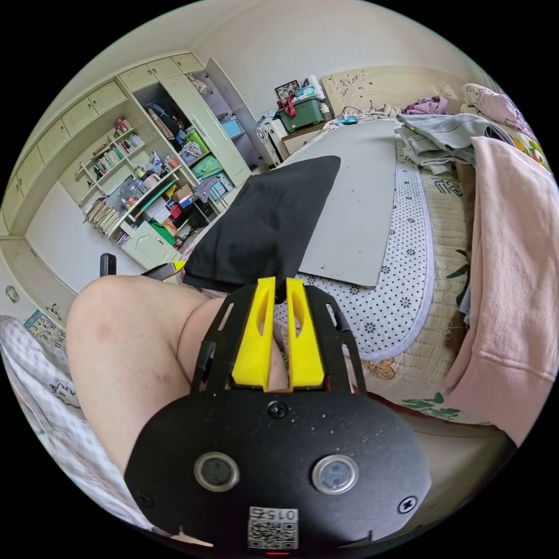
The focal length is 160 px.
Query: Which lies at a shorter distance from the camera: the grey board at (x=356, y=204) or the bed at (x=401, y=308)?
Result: The bed
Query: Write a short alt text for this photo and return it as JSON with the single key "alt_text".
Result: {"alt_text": "Fisheye view of a cluttered bedroom, with a gripper in front of a bed covered in fabric and clothes."}
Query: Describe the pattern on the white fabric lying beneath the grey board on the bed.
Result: It is covered in small dark dots or dot-like motifs.
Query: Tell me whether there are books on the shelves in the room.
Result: Yes, there are books on the shelves.
